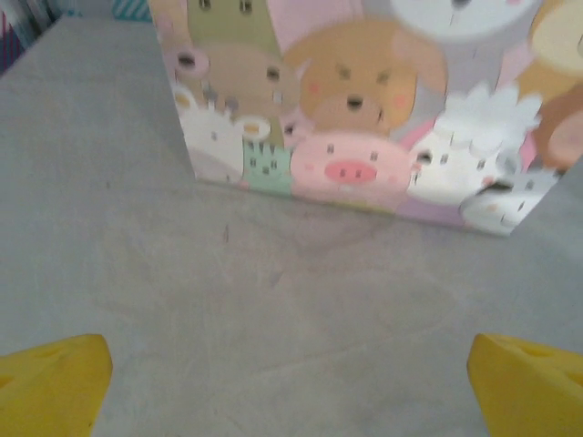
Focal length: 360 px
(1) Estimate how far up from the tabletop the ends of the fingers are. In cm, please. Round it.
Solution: The tips are 9 centimetres up.
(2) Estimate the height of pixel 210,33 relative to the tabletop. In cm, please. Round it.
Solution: Its height is 11 centimetres.
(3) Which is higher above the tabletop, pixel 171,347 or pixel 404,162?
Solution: Pixel 404,162 is higher.
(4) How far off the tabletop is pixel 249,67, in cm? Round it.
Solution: Its height is 9 centimetres.
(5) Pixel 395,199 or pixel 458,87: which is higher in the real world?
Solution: Pixel 458,87 is higher.
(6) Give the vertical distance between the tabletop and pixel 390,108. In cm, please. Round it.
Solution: Its height is 8 centimetres.
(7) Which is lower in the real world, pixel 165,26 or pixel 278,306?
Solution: Pixel 278,306 is lower.
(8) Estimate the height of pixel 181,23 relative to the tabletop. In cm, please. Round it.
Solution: It's 11 centimetres up.
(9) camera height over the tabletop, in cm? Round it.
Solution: It's 18 centimetres up.
